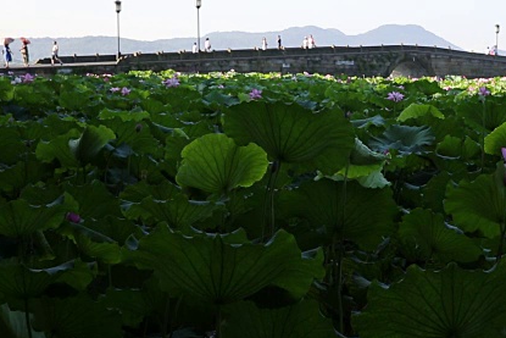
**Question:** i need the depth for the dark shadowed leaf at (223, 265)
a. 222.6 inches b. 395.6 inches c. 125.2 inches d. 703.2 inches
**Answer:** c

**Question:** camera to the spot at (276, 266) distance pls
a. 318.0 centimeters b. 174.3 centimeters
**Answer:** a

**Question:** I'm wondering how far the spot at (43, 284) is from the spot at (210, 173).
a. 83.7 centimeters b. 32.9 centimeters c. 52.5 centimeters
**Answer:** c

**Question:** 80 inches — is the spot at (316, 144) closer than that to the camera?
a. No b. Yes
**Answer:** a

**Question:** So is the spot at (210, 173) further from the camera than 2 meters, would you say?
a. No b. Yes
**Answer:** b

